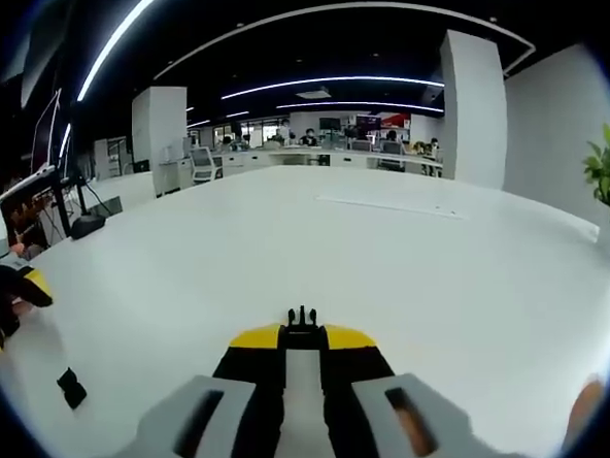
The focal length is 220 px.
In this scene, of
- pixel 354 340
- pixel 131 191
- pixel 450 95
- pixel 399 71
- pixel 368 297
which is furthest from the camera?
pixel 399 71

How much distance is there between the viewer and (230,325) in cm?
12.8

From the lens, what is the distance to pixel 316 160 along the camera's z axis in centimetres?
287.6

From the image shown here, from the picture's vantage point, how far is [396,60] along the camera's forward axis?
9.741ft

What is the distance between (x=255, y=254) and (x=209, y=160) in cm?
297.6

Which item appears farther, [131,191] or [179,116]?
[179,116]

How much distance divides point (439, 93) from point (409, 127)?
124.1 cm

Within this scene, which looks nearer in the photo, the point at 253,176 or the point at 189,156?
the point at 253,176

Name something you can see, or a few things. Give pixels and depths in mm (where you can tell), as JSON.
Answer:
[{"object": "white desk", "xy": [408, 244], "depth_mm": 229}, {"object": "socket", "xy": [70, 388]}]

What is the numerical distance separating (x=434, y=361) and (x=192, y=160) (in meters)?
3.463

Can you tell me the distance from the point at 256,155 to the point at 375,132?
11.314 ft

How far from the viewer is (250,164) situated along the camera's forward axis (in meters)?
2.664

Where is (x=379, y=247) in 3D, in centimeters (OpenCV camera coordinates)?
(8.1, 1.9, 22.6)

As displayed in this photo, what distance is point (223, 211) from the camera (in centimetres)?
35.0

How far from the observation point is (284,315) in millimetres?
138

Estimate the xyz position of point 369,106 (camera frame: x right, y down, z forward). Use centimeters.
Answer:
(159.0, -303.0, 462.9)

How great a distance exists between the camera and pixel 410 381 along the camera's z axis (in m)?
0.052

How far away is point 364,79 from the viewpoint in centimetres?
379.3
